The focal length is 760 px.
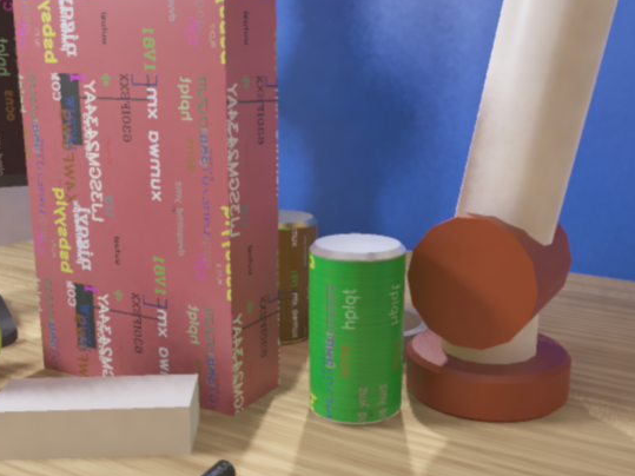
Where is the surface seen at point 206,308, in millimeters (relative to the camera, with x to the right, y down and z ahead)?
(-76, 48, 522)

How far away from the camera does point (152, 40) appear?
1.650ft

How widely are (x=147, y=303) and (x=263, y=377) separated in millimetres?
99

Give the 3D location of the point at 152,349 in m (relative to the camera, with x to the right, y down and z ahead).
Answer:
(-0.120, 0.081, 0.555)

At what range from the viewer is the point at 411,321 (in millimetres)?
684

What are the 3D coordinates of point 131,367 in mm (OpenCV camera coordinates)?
(-138, 96, 569)

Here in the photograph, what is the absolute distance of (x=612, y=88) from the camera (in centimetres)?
85.6

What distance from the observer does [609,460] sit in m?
0.464

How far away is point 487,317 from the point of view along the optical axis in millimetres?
507

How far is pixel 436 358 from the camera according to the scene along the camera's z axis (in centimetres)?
54.0

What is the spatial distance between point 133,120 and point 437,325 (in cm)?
25.3

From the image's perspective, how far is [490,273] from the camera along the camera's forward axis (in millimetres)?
500

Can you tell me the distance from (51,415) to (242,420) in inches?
4.92

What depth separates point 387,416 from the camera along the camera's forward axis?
0.514 meters

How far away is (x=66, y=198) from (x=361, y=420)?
0.270m

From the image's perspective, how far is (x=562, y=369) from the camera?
52.6 cm
